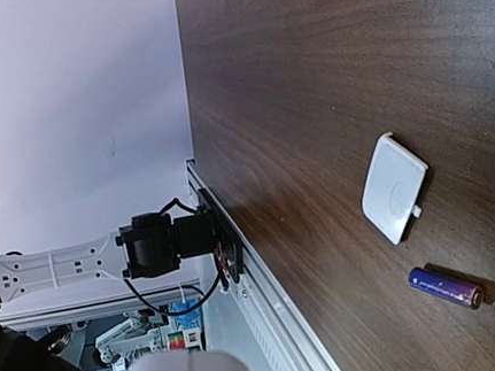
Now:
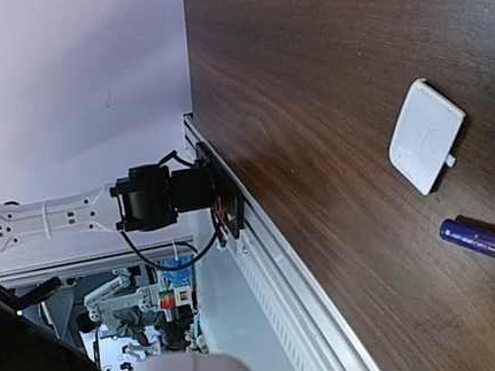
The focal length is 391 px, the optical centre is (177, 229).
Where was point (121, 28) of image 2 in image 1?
[122, 78]
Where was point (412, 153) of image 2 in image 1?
[382, 204]
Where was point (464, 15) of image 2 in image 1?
[423, 70]
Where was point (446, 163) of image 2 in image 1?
[412, 214]
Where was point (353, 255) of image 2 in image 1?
[338, 300]
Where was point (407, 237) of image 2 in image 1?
[383, 283]
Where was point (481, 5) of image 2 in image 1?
[438, 59]
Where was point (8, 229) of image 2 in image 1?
[15, 279]
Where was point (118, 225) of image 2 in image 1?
[125, 273]
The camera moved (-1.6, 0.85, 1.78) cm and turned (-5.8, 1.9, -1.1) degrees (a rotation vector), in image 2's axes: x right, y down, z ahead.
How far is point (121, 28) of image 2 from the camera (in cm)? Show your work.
In image 1: (122, 78)
Lens distortion: too large to triangulate
Depth ≈ 58.6 cm
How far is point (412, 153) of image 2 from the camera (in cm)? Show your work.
In image 1: (382, 204)
Lens distortion: too large to triangulate
Depth ≈ 16.7 cm
